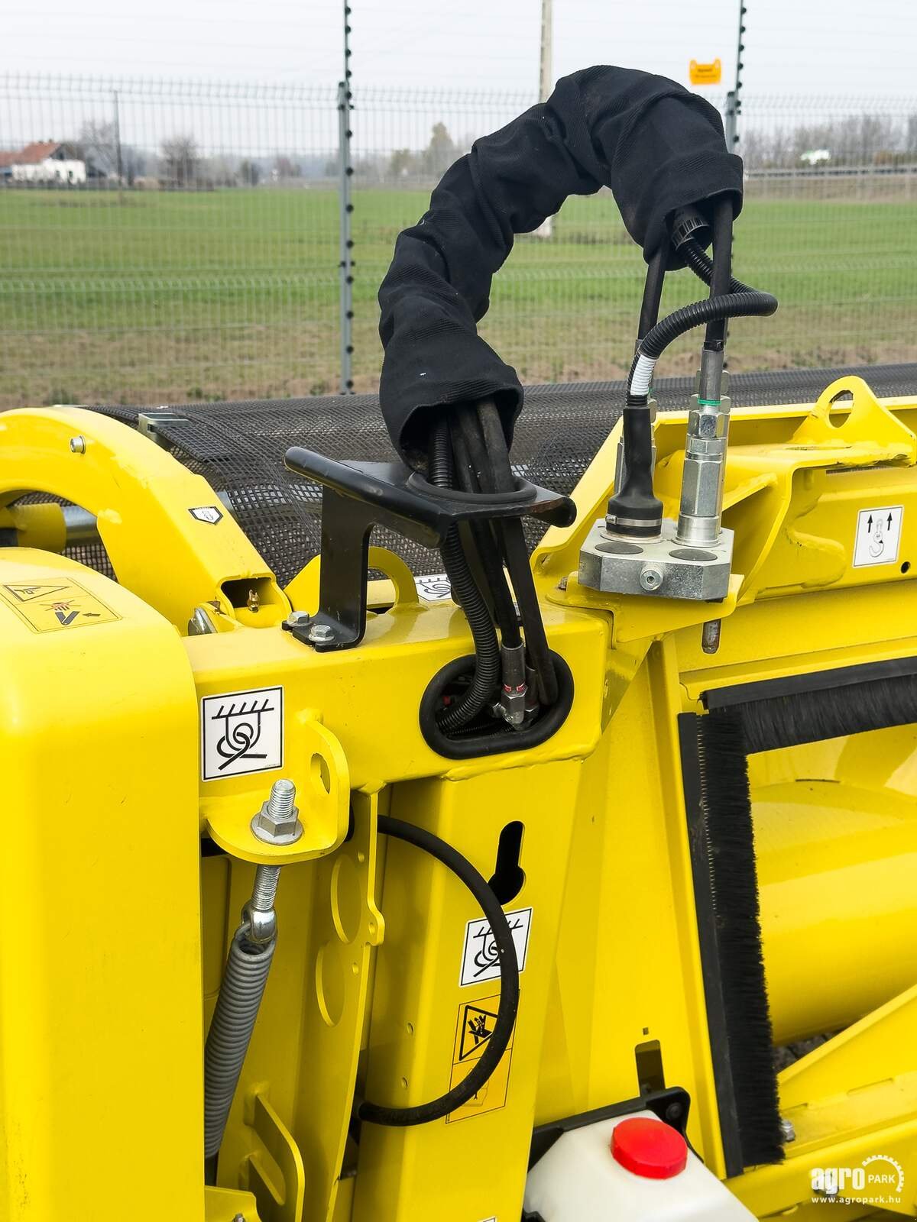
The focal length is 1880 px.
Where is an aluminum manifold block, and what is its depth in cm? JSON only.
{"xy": [656, 565], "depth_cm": 191.4}
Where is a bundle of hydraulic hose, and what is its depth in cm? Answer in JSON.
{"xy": [487, 395], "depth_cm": 181.9}
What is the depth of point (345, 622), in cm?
187.7
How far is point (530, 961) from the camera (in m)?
2.055
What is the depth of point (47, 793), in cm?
166.2
